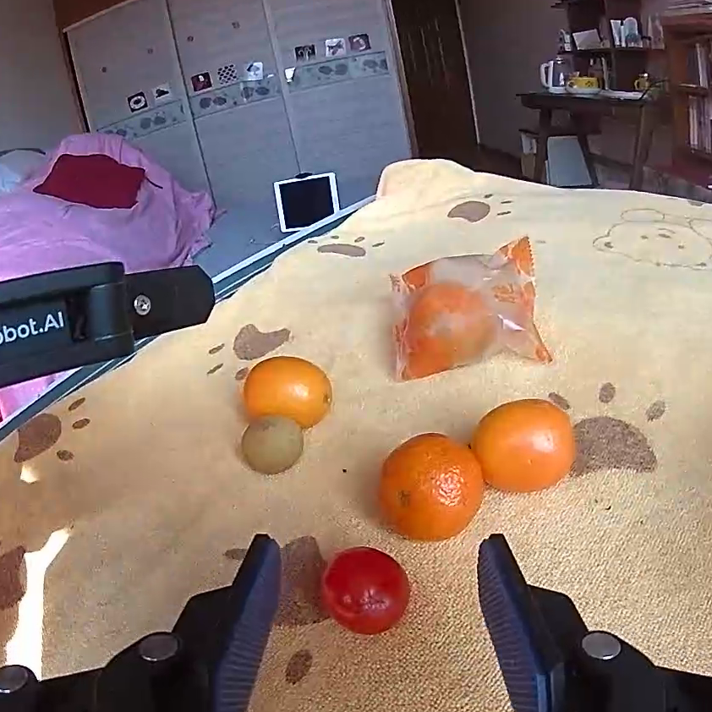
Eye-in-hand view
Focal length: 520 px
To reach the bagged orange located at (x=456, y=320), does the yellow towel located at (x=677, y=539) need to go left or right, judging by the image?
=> left
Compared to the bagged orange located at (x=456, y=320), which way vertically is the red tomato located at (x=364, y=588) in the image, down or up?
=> down
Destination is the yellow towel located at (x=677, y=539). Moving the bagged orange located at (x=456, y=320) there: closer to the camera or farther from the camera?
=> closer
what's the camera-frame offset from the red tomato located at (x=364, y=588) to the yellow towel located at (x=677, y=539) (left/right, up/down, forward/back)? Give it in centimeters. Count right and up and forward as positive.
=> 11.8, 0.9, 0.8
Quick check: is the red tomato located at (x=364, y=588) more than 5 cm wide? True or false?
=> false
